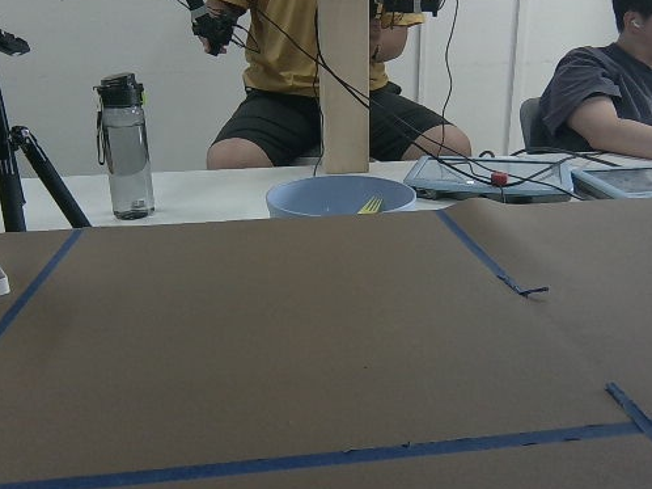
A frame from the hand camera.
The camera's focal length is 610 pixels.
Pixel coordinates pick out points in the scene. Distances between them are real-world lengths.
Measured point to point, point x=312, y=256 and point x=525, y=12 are 89.9 inches apart.
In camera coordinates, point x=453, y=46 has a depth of 98.1 inches.
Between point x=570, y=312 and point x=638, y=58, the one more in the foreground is point x=570, y=312.
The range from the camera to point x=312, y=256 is 22.8 inches.
